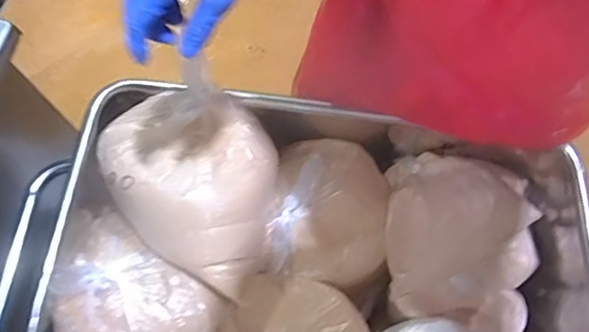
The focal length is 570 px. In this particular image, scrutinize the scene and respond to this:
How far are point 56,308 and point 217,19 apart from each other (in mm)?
457

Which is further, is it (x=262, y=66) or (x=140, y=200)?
(x=262, y=66)

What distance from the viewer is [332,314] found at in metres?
0.79

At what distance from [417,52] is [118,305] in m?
0.50

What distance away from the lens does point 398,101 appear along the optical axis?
2.412 feet

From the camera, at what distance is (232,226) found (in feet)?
2.44

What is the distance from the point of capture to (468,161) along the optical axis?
840 millimetres

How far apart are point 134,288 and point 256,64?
66.6cm

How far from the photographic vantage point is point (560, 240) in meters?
0.86

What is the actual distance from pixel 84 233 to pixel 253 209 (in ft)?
0.84

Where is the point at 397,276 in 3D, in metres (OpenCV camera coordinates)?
(0.156, 0.167, 0.871)

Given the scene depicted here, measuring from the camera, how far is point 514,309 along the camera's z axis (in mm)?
859

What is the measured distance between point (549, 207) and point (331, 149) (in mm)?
356

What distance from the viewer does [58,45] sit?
1641 mm

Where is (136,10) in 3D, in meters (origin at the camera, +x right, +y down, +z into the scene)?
(-0.133, -0.130, 0.478)

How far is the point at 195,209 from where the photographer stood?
2.374 ft

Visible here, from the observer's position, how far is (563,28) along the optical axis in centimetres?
41.0

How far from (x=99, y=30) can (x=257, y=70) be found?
2.102 ft

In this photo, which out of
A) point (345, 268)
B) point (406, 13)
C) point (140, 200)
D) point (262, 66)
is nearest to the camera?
point (406, 13)

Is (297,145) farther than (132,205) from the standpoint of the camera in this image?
Yes

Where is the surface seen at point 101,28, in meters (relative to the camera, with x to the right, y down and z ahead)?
(-0.563, -0.402, 1.670)

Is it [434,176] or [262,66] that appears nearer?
[434,176]

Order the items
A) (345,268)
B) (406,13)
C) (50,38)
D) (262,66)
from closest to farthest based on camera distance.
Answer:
1. (406,13)
2. (345,268)
3. (262,66)
4. (50,38)
